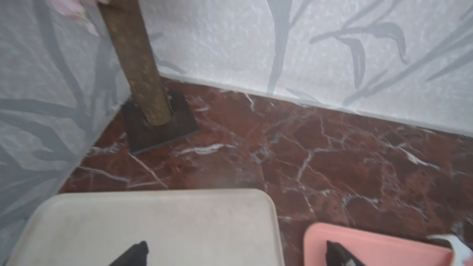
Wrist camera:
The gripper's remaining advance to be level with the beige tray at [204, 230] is 145 mm.
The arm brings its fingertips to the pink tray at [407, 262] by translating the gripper 272 mm right, 190 mm down and 118 mm forward.
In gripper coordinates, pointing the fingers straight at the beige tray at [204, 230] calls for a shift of 48 mm left and 152 mm down.
